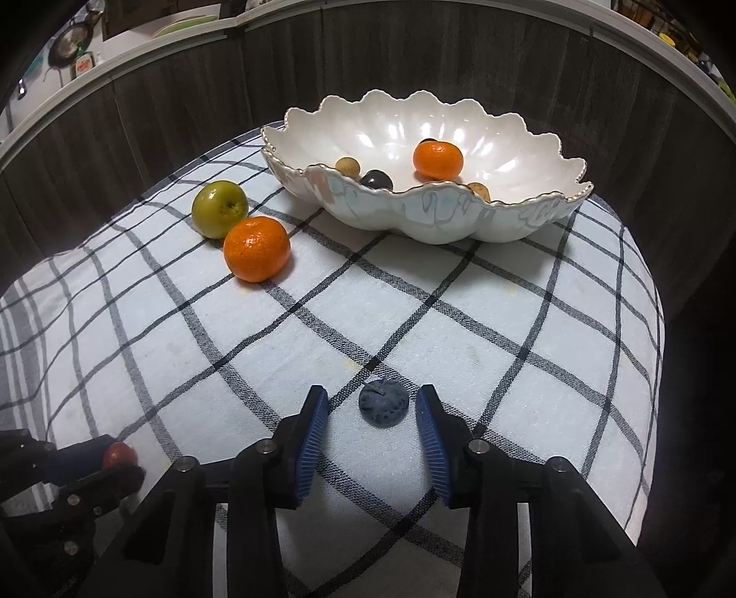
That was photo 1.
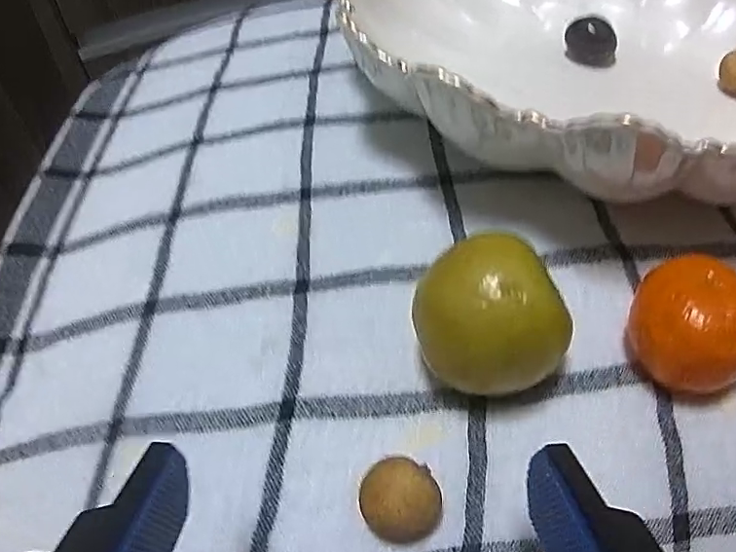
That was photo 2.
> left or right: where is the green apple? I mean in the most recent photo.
right
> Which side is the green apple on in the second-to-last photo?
left
